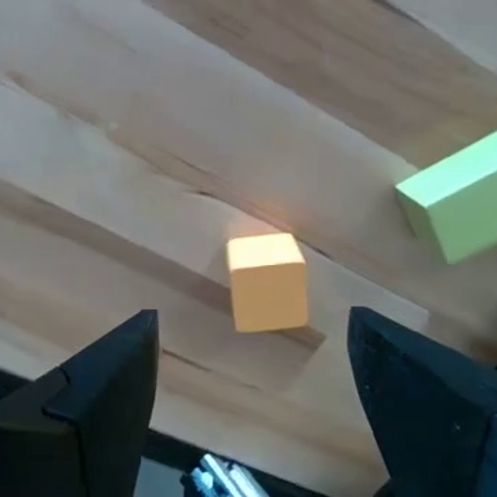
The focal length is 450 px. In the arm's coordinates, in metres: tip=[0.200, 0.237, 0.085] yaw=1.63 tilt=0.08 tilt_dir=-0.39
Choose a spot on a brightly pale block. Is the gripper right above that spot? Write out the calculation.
Brightly pale block: pixel (267, 261)
Where the gripper would land: (249, 202)
Offset right in the picture ~ 0.006 m
Offset up in the picture ~ -0.014 m
Picture right, in the arm's axes = (cos(yaw), sin(yaw)) = (cos(1.63), sin(1.63)) = (-0.059, 0.998)
Picture up, in the arm's axes = (-sin(yaw), cos(yaw)) = (-0.998, -0.059)
Move = offset right * picture right + offset up * picture up = 0.006 * (-0.059, 0.998) + (-0.014) * (-0.998, -0.059) = (0.014, 0.007) m
Goal = tip + move = (0.200, 0.237) + (0.014, 0.007) = (0.214, 0.244) m
Distance to move = sqrt(0.014**2 + 0.007**2) = 0.016 m
Lined up (within 0.02 m)? 0.016 < 0.02, so yes
